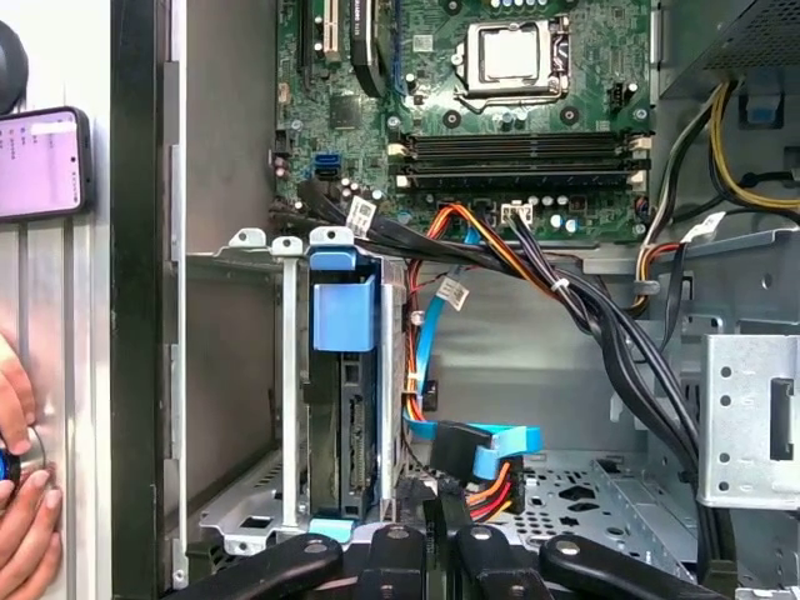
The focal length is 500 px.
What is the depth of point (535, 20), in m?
0.315
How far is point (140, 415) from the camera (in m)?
0.183
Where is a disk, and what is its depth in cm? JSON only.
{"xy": [348, 414], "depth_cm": 19.6}
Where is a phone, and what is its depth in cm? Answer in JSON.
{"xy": [44, 164], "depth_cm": 36.4}
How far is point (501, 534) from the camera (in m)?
0.111
